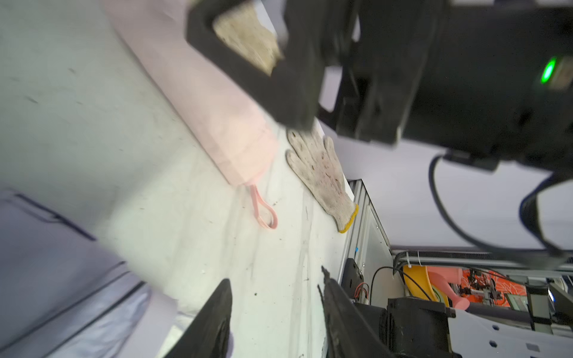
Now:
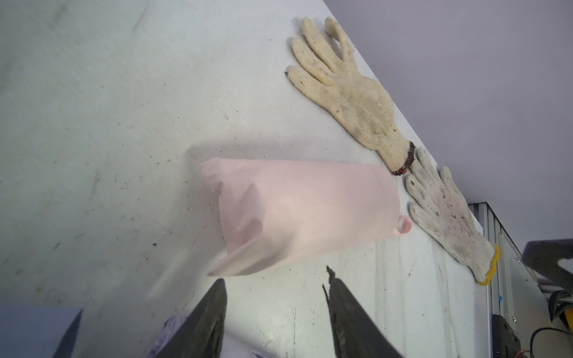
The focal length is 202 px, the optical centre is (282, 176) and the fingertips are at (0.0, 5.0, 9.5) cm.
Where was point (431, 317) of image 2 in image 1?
[289, 243]
